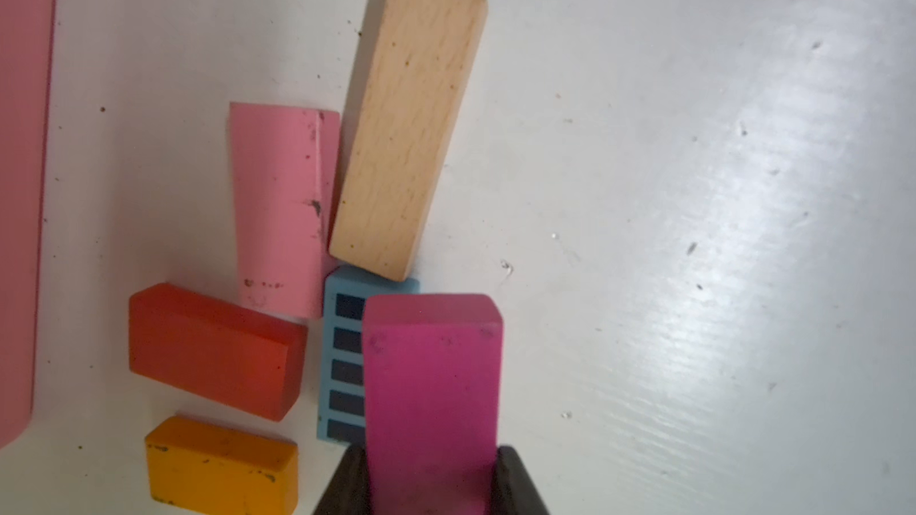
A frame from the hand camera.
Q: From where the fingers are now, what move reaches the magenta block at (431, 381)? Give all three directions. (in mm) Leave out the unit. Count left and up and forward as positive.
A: (0, 33, -7)
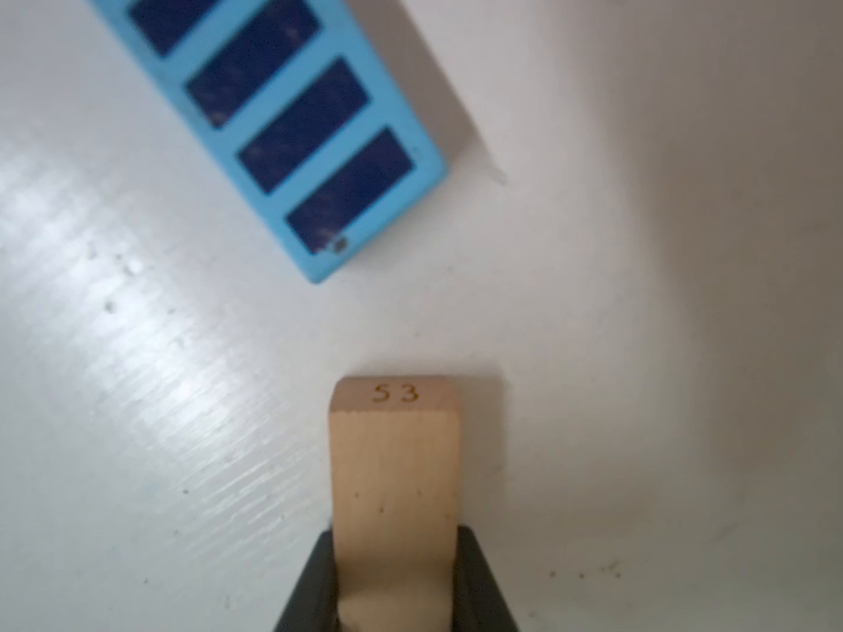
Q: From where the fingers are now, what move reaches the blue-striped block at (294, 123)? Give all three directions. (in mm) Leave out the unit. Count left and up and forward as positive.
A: (14, 87, 4)
